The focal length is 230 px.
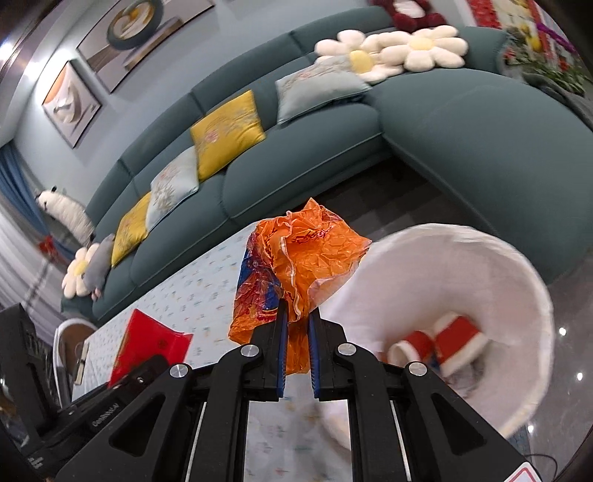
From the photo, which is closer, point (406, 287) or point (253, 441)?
point (253, 441)

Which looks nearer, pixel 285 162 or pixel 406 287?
pixel 406 287

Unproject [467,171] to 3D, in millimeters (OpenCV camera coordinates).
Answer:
(367, -169, 378)

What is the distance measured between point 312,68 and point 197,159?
2.538 feet

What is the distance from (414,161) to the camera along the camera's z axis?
59.1 cm

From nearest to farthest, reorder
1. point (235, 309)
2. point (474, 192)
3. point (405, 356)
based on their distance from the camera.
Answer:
point (235, 309), point (405, 356), point (474, 192)

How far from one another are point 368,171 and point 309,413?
1.147 meters

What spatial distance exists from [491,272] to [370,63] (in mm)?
1286

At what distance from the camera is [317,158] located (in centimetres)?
78.6

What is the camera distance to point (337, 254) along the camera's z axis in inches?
4.71

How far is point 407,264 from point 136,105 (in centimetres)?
184.6

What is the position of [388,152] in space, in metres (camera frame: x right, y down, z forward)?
(0.370, -0.394, 0.832)

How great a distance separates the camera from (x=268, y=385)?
6.2cm

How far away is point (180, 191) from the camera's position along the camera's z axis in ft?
3.290

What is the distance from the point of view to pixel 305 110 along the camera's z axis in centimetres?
86.5

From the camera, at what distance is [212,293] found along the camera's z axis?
404mm

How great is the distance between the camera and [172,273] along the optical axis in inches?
38.58
